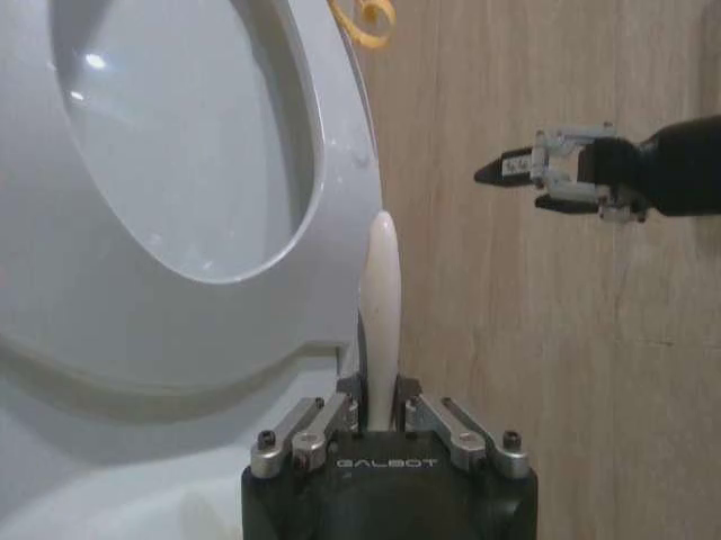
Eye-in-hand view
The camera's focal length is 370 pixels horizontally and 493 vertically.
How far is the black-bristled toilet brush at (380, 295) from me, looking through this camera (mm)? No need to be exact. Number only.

178

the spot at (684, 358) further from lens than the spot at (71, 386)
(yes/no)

Yes.

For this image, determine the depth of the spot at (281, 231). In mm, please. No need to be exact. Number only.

387

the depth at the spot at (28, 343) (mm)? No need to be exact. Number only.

205

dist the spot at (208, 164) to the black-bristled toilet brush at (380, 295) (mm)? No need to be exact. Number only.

252

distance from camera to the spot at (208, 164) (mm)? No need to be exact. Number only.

352

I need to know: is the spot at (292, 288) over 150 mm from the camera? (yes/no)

Yes.

